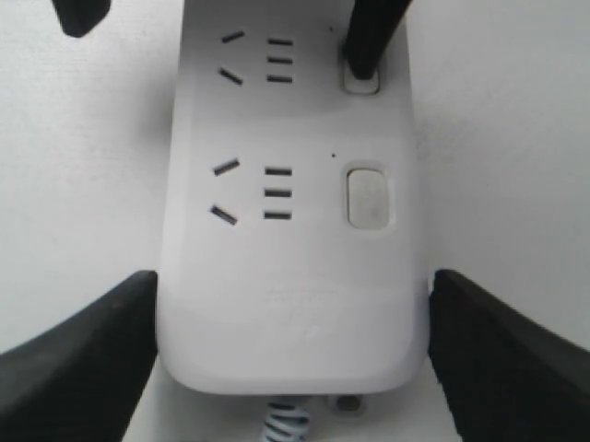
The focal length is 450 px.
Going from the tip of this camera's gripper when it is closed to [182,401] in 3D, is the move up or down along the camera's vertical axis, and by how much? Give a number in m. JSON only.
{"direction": "down", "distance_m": 0.025}

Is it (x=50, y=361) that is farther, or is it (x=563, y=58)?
(x=563, y=58)

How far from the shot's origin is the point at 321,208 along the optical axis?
4.72 inches

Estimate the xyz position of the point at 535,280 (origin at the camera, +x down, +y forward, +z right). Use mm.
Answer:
(27, 153, 81)

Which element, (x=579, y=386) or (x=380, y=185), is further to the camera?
(x=380, y=185)

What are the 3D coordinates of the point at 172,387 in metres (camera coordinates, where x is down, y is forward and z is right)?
(0.053, 0.131, -0.034)

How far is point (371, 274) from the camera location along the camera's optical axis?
116 mm

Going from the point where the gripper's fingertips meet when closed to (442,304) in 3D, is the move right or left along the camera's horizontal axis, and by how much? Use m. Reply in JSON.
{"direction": "right", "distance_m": 0.035}

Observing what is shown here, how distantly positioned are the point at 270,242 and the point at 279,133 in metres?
0.031

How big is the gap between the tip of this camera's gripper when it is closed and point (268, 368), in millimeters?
18

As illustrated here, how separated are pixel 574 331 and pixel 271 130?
119 mm

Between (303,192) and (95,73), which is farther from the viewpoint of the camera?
(95,73)

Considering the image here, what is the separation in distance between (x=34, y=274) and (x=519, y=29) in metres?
0.198

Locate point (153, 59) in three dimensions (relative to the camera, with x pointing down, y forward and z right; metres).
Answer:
(-0.050, 0.160, -0.049)

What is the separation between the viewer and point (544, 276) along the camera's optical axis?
15.4cm

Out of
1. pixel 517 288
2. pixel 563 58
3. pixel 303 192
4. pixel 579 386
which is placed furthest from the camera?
pixel 563 58

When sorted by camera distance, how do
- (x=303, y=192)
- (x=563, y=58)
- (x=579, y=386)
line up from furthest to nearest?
(x=563, y=58) > (x=303, y=192) > (x=579, y=386)

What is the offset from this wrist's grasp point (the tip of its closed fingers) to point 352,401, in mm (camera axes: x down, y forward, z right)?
(26, 13, 15)

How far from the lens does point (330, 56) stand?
0.136 meters

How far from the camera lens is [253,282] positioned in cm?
11.1

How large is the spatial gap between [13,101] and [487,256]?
0.165 meters

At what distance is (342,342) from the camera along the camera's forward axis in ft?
0.357

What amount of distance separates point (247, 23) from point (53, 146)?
0.073 m

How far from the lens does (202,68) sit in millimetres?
129

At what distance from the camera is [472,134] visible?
0.551 ft

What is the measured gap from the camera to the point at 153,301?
113 millimetres

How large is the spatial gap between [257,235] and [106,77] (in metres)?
0.085
